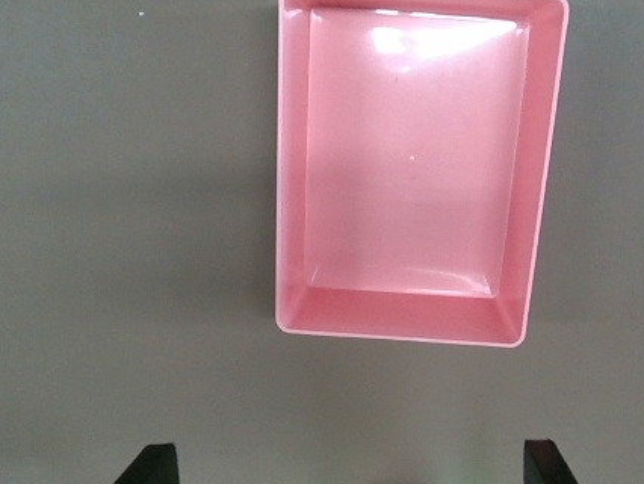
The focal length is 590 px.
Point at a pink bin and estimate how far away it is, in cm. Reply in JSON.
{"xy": [419, 91], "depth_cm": 59.3}
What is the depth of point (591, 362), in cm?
67.3
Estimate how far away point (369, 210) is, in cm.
63.0
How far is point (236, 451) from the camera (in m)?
0.72
